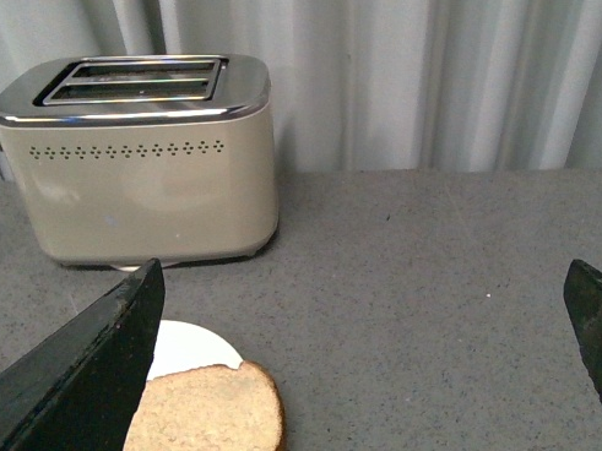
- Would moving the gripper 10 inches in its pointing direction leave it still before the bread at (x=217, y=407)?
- No
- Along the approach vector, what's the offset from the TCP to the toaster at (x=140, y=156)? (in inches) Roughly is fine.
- 12 inches
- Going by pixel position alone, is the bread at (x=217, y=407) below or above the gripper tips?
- Below
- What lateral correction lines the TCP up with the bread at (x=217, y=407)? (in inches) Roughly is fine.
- Left: 3 inches
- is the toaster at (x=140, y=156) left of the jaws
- Yes
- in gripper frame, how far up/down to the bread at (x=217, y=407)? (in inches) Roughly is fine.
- Down: 10 inches
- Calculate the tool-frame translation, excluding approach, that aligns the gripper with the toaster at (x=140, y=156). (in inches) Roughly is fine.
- Left: 6 inches and down: 6 inches
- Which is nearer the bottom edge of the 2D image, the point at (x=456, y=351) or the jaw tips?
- The point at (x=456, y=351)
